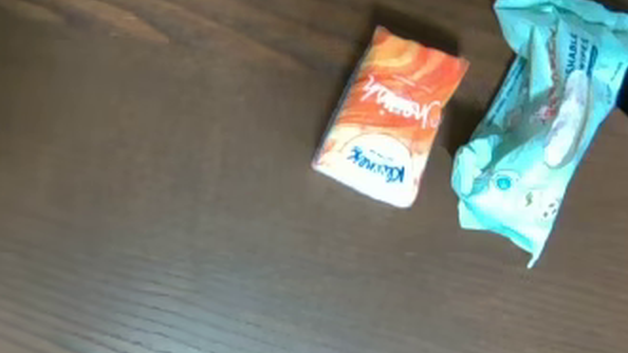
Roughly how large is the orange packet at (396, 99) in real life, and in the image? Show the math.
Actual size: about 7.3 cm
Endpoints: (360, 190), (418, 44)
Size in the image = sqrt((418 - 360)^2 + (190 - 44)^2) = 157 px
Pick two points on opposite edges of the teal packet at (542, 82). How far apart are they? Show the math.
Actual size: about 11.7 cm
Endpoints: (463, 227), (587, 1)
Size in the image = sqrt((587 - 463)^2 + (227 - 1)^2) = 258 px
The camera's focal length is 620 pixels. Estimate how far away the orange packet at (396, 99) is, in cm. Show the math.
Distance = focal length * actual size / size in the image = 620 * 7.3 / 157 = 28.8 cm
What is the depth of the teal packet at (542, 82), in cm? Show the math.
Distance = focal length * actual size / size in the image = 620 * 11.7 / 258 = 28.1 cm
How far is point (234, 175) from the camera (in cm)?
32.7
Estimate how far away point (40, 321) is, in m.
0.339
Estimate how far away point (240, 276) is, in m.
0.328
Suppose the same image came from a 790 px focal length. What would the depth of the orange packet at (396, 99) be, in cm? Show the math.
Distance = focal length * actual size / size in the image = 790 * 7.3 / 157 = 36.7 cm
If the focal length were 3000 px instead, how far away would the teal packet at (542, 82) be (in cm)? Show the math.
Distance = focal length * actual size / size in the image = 3000 * 11.7 / 258 = 136.0 cm
